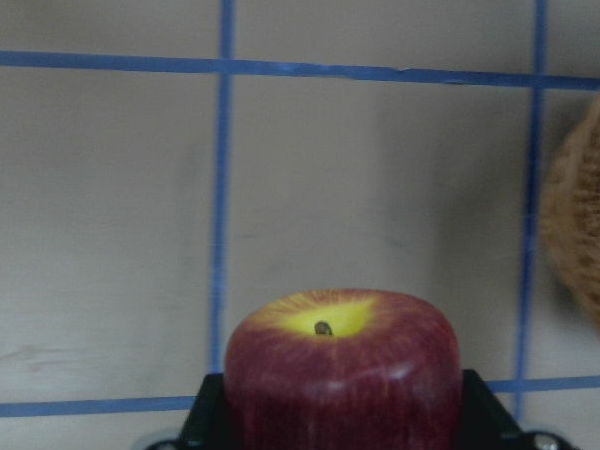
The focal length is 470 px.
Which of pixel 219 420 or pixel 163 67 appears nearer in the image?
pixel 219 420

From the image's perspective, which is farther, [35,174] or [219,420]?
[35,174]

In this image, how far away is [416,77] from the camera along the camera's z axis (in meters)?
0.337

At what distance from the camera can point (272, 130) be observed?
1.074 feet

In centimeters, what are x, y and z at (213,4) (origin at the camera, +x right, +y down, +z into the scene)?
(-5.9, -15.0, 31.7)

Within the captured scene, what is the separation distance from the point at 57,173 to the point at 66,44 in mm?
85

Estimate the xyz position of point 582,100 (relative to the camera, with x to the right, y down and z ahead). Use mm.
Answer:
(217, -96, 355)

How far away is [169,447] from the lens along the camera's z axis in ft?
0.354

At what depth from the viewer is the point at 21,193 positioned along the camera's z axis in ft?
1.017

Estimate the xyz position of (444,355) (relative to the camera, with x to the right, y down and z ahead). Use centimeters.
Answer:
(4.1, 3.7, 13.0)

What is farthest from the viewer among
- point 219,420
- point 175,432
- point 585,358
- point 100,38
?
point 585,358

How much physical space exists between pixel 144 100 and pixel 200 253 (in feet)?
0.363

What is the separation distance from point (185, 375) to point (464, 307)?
0.697ft

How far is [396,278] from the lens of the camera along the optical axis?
1.134ft

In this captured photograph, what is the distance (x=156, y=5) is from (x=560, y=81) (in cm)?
30.0

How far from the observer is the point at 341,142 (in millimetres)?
334

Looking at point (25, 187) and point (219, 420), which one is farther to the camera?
point (25, 187)

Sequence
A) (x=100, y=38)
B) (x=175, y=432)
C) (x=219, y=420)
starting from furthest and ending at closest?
1. (x=175, y=432)
2. (x=100, y=38)
3. (x=219, y=420)

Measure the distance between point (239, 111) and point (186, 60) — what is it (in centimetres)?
4.9

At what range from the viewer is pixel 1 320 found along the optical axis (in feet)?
1.030

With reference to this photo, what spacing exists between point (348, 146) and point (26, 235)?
0.748 feet

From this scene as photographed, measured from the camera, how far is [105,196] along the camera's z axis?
0.317 meters

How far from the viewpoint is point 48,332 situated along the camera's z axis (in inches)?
12.52
